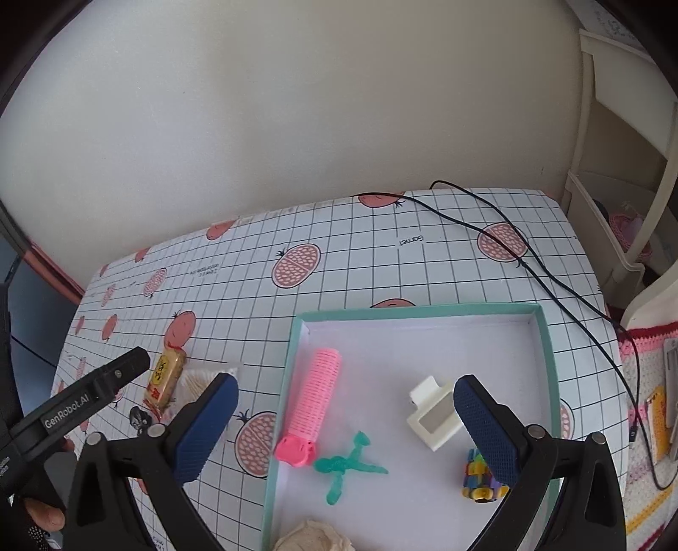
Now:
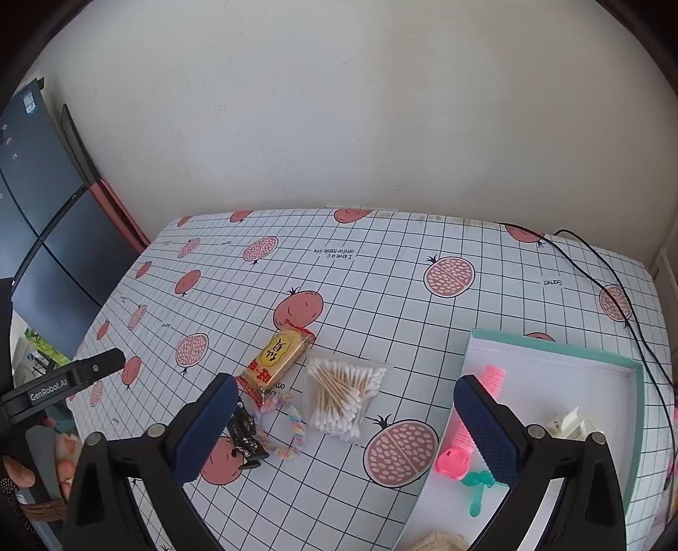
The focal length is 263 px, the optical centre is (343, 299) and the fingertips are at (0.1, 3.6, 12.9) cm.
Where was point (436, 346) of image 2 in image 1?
[281, 337]
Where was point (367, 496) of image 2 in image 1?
[245, 486]
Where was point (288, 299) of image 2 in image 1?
[172, 323]
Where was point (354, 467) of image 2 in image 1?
[230, 461]
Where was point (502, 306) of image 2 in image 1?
[348, 281]
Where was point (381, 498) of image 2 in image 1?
[256, 488]
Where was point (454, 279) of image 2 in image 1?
[299, 266]
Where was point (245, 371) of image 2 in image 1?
[145, 393]
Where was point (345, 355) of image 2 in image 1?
[211, 362]
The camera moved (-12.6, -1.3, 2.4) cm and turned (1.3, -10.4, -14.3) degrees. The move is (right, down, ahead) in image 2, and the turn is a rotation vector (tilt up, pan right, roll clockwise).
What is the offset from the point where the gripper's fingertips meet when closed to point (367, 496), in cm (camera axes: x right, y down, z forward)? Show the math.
Match in image 1: (245, 486)
Lens distortion: too large to triangulate
Depth ≈ 18.6 cm
Right of the camera ≈ 2.1 cm
Down from the camera ≈ 17.6 cm
Offset = (right, down, depth) - fingertips = (2.1, 17.6, 18.6) - (0.1, 3.6, 12.9) = (2.0, 14.0, 5.7) cm
If I closed now, would that point be between the fingertips? no
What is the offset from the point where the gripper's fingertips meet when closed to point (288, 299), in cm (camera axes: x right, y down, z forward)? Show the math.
Match in image 1: (172, 323)
Lens distortion: too large to triangulate
Depth ≈ 36.7 cm
Right of the camera ≈ -7.8 cm
Down from the camera ≈ 0.1 cm
Offset = (right, down, depth) - fingertips = (-7.8, 0.1, 36.7) - (0.1, 3.6, 12.9) = (-7.9, -3.5, 23.8) cm
If I closed now, would that point be between the fingertips? no
